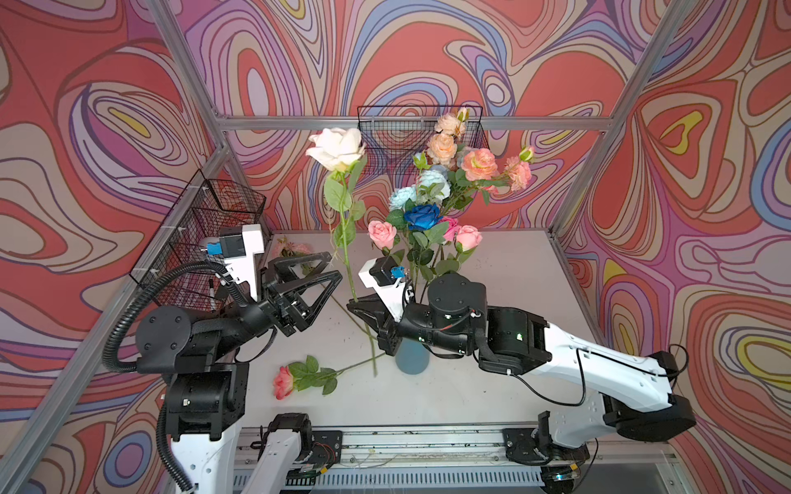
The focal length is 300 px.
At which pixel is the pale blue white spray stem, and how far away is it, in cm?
(431, 185), 63.6 cm
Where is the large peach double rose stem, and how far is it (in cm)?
(480, 170), 67.1 cm
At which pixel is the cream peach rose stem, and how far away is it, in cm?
(442, 146), 72.3 cm
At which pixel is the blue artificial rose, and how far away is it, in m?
(427, 225), 0.588 m
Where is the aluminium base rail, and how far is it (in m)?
(377, 460), 0.733 m
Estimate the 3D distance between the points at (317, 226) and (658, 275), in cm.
112.8
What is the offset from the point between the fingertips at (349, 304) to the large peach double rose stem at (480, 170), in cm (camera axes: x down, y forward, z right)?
-27.4, 16.4, 26.4
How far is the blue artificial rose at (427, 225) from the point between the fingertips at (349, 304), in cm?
21.4
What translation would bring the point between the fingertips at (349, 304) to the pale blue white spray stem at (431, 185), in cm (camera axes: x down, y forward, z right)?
-23.1, 13.0, 15.1
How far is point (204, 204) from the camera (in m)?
0.820
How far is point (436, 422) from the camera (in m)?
0.783
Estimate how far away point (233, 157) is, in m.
0.983
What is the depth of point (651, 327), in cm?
79.9
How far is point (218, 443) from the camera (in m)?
0.354
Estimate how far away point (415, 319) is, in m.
0.433
